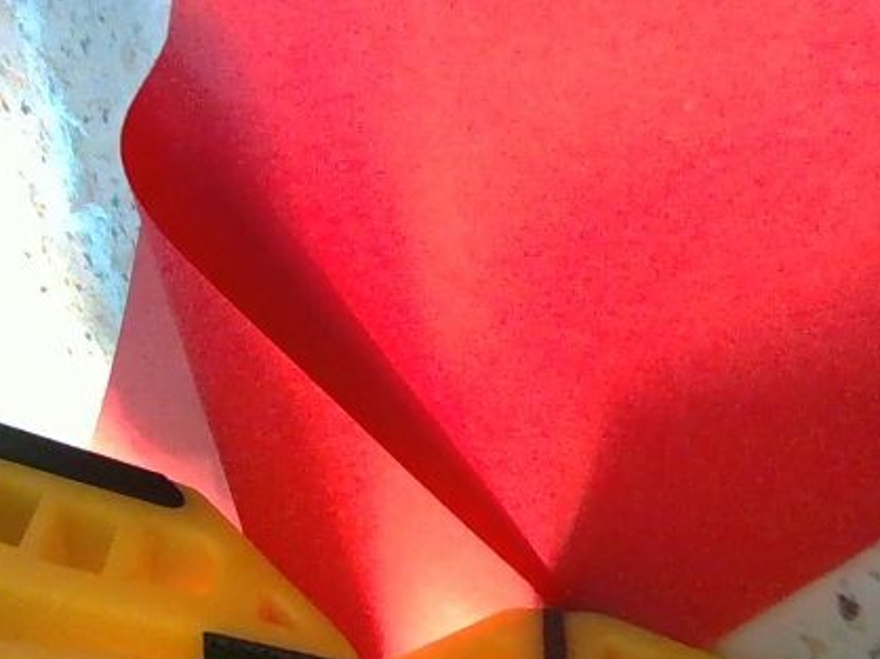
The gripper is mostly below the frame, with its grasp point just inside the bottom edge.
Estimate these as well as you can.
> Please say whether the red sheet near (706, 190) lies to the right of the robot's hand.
yes
